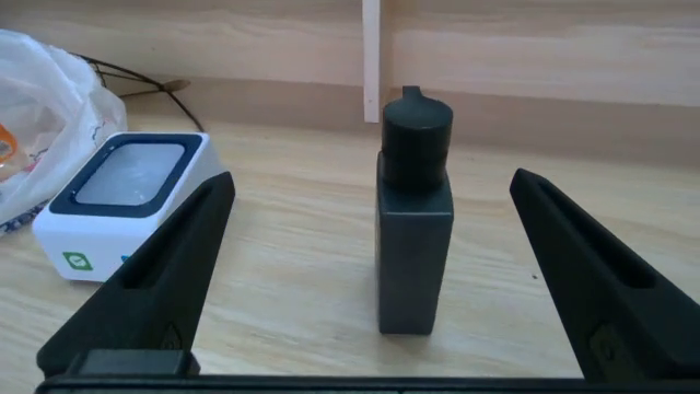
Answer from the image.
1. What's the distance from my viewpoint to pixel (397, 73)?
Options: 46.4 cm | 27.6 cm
46.4 cm
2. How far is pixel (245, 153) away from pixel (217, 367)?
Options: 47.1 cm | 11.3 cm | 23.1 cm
23.1 cm
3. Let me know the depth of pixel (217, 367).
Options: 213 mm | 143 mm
213 mm
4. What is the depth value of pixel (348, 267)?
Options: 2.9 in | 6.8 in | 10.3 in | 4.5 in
10.3 in
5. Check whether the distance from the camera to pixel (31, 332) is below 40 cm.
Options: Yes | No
Yes
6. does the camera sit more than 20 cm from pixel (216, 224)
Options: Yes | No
No
